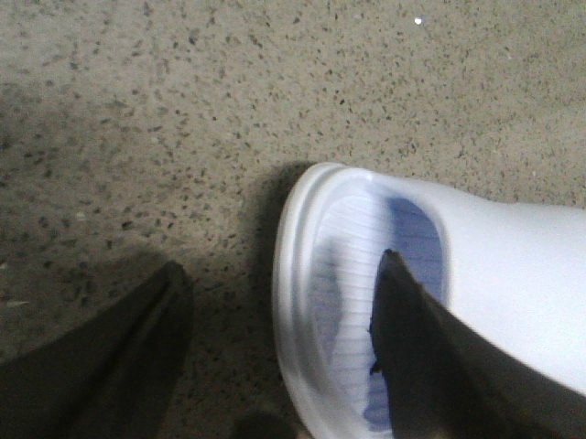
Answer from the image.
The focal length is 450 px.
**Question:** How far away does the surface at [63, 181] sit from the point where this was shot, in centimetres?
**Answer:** Estimated at 12.0 centimetres.

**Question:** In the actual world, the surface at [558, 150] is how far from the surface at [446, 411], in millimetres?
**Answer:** Roughly 243 millimetres.

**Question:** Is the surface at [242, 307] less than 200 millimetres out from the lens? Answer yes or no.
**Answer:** Yes

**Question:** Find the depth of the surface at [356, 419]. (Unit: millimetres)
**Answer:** 131 millimetres, roughly.

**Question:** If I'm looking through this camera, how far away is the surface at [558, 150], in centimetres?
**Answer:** The depth is 27.4 centimetres.

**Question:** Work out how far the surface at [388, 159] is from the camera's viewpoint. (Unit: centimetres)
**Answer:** Close to 19.0 centimetres.

